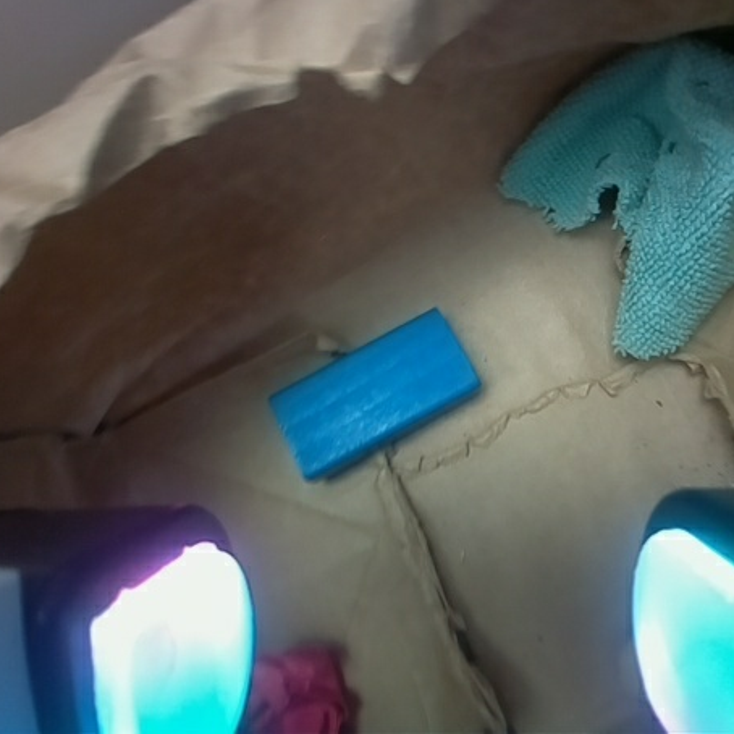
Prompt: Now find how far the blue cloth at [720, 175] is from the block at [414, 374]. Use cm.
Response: 10.2

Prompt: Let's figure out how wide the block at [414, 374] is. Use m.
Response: 0.031

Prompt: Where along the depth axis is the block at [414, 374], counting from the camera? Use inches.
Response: 6.8

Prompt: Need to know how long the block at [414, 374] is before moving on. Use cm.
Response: 6.3

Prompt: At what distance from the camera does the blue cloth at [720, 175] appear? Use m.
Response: 0.132

